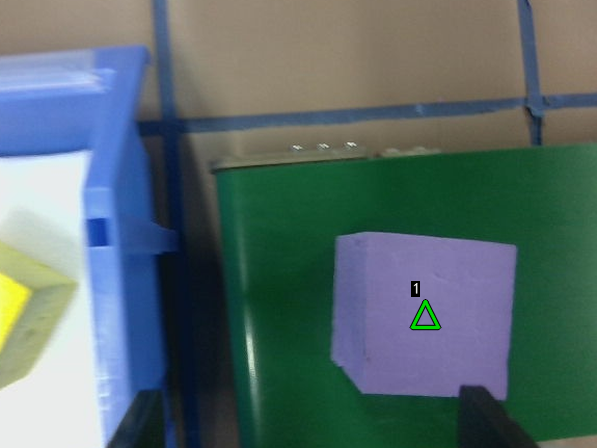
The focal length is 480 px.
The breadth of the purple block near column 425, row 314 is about 0.085 m.
